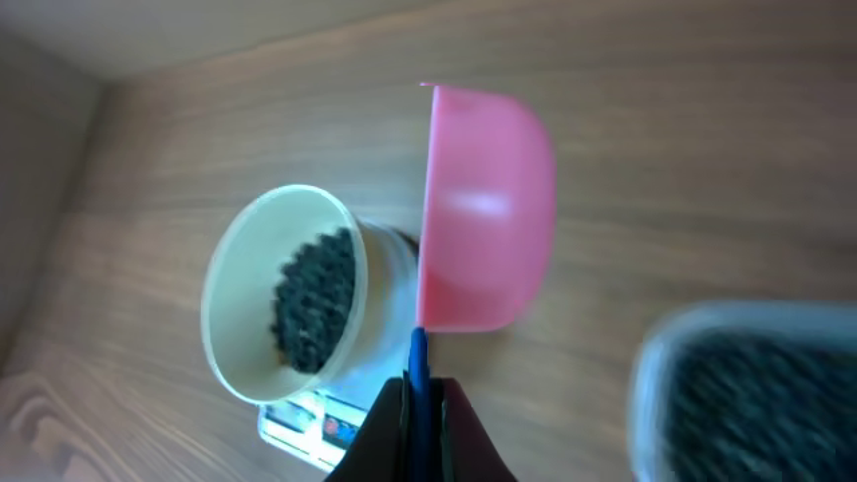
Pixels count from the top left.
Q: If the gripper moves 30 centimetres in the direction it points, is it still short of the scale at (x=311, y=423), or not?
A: no
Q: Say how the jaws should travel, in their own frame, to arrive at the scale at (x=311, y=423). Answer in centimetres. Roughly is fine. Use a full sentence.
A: Measured from the fingertips in gripper coordinates, the scale at (x=311, y=423) lies 10 centimetres left, 24 centimetres down and 21 centimetres forward.
